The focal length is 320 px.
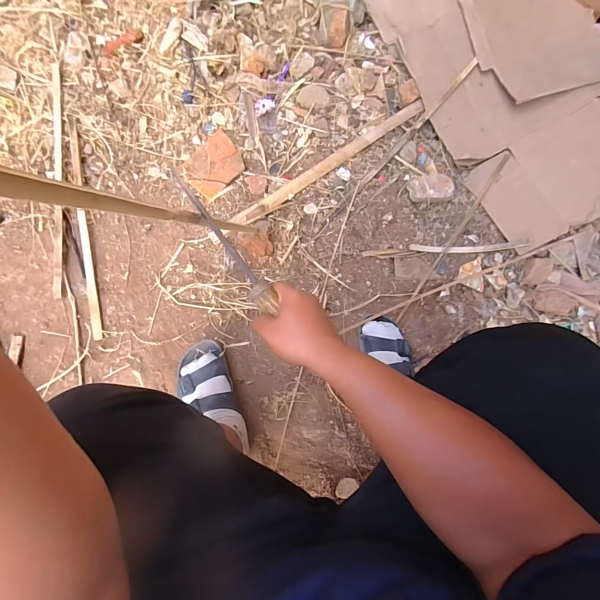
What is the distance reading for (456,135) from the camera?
2.687 ft

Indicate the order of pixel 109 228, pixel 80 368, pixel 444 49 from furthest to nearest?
pixel 444 49
pixel 109 228
pixel 80 368

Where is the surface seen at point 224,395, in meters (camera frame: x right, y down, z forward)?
(-0.148, 0.189, 0.634)

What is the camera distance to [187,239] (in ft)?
2.515

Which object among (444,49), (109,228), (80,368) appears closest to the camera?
(80,368)

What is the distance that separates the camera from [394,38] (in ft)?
2.746

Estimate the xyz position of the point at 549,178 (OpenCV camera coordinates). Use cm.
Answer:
(59.9, -29.1, 77.4)

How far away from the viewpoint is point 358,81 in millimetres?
848

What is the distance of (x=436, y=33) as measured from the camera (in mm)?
856

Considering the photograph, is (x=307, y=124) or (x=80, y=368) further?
(x=307, y=124)

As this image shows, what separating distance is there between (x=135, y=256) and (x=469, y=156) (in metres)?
0.846

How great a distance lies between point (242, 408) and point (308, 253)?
383 millimetres

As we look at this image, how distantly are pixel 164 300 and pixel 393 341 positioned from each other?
1.711ft

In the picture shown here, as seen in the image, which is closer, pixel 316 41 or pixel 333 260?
pixel 333 260

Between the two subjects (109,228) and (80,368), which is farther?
(109,228)

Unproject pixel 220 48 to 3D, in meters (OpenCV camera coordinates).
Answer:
(-0.196, -0.618, 0.794)

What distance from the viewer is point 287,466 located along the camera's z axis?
2.223 ft

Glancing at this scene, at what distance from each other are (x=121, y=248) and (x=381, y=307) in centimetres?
62.8

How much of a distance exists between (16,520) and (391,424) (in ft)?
0.883

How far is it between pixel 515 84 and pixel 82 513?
1129mm

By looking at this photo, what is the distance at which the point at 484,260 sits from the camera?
2.591 feet

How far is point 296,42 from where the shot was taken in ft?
2.750

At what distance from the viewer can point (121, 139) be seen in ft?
2.644
